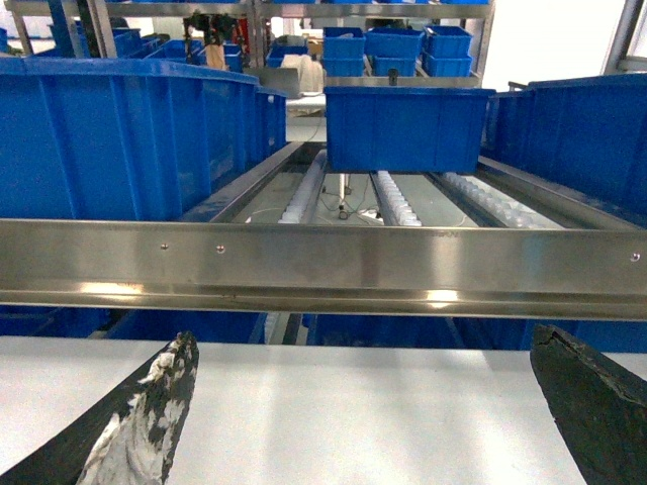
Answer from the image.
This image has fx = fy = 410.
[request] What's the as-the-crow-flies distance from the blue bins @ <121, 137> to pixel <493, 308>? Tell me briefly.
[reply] Best guess: 399 millimeters.
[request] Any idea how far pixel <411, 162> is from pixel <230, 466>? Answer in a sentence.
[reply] It's about 670 millimeters.
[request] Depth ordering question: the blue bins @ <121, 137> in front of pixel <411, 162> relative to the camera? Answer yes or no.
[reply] yes
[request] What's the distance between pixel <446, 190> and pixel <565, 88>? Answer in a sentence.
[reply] That's roughly 259 millimeters.
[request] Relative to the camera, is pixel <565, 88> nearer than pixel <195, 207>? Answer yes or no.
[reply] no
